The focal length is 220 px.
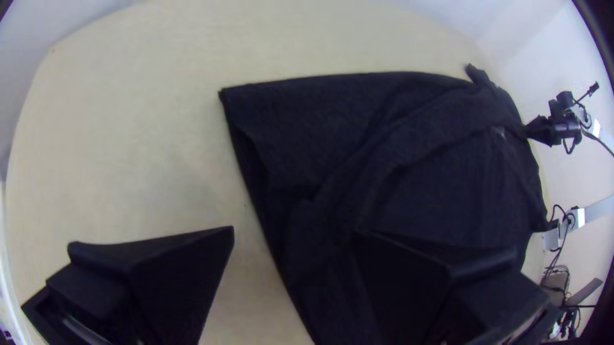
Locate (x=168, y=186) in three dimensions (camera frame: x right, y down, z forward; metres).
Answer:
(-0.082, 0.006, 0.130)

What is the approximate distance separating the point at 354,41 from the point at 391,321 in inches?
11.14

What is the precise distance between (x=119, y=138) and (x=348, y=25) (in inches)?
11.70

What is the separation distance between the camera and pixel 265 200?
137mm

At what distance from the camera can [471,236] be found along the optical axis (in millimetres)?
176

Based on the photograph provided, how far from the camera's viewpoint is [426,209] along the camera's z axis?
0.170 metres

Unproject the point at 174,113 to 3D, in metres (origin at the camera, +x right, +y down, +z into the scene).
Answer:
(-0.090, -0.049, 0.148)

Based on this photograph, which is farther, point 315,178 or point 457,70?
point 457,70

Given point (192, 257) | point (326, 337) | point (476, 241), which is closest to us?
point (192, 257)

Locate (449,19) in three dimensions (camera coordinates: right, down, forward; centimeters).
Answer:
(54.8, -54.6, 46.1)

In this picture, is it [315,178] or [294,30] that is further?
[294,30]

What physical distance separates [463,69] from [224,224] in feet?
1.684

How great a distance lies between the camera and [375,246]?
0.085 metres

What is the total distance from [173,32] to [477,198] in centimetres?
39.4

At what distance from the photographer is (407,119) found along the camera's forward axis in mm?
177

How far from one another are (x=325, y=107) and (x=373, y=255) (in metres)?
0.118

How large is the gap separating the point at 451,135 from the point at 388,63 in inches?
4.59

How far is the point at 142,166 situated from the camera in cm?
13.0

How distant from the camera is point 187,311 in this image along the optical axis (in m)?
0.063

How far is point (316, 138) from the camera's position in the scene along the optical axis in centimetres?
15.5

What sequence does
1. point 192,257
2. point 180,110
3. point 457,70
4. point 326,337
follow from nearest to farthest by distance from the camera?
point 192,257 → point 326,337 → point 180,110 → point 457,70

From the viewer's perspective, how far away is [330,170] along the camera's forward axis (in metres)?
0.150
